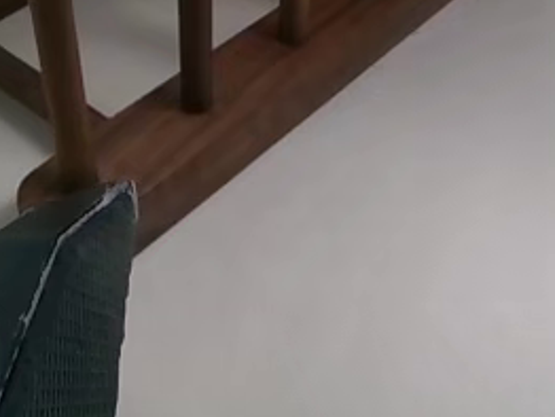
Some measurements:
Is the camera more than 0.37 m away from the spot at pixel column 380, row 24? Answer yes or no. No
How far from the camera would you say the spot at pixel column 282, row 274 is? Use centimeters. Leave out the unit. 19.0
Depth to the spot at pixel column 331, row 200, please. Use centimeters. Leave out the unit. 20.6
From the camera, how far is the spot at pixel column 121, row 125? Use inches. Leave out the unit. 7.6
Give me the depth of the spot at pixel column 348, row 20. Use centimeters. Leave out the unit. 22.9
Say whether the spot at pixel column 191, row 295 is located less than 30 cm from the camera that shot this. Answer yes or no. Yes
